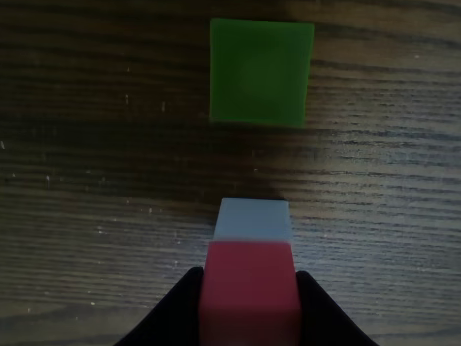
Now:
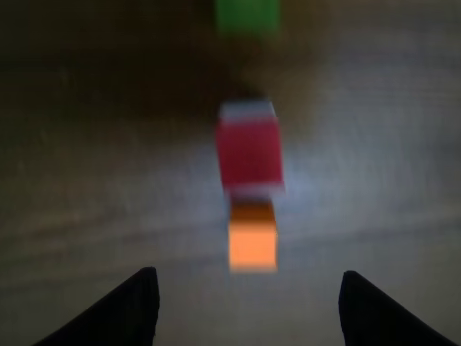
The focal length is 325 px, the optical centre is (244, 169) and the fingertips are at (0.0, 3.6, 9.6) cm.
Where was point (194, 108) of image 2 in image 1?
[191, 197]
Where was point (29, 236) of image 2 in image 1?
out of view
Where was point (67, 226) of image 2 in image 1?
[15, 319]
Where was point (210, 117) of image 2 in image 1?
[213, 208]
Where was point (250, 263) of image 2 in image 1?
out of view
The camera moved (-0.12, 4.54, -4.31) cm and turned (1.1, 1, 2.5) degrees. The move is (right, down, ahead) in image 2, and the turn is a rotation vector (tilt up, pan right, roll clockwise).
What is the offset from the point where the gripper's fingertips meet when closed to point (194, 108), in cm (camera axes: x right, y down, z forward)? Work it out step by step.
In image 1: (191, 197)
Lens distortion: small
Corrected for the turn = (191, 197) rotated by (-1.1, -1, -2.5) degrees = (186, 206)
Parallax in y = 206 - 108 = 98 px
Pixels from centre = 206 - 169 = 37 px
Depth = (focal length × move down - pixels from centre × move ahead) / parallax = (325 × 4.54 - 37 × (-4.31)) / 98 = (1475.5 - (-159.47)) / 98 = 1634.97 / 98 = 16.7 cm
Right of the camera = (x - centre x) × depth / focal length = (194 - 244) × 16.7 / 325 = -2.6 cm
Down from the camera = (y - centre y) × depth / focal length = (108 - 169) × 16.7 / 325 = -3.1 cm
Offset = (right, down, depth) - fingertips = (-2.6, -3.1, 16.7) - (0.0, 3.6, 9.6) = (-2.6, -6.7, 7.1) cm
Between the fingers? no
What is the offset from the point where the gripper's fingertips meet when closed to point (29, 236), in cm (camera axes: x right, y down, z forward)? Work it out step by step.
In image 1: out of view, so can't triangulate
Depth by eye ≈ 19.5 cm
Right of the camera ≈ -13.1 cm
Down from the camera ≈ 4.0 cm
Offset = (right, down, depth) - fingertips = (-13.1, 4.0, 19.5) - (0.0, 3.6, 9.6) = (-13.1, 0.4, 9.9) cm
Between the fingers? no
